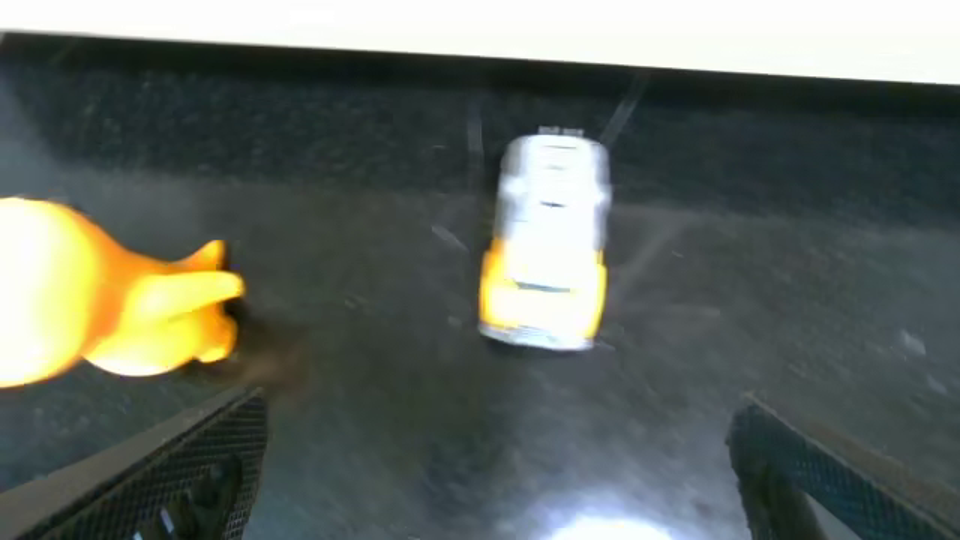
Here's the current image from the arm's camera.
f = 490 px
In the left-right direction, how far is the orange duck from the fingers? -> Left by 15.9 centimeters
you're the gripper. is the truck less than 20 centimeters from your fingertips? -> Yep
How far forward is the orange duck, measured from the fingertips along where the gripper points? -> ~8.7 centimeters
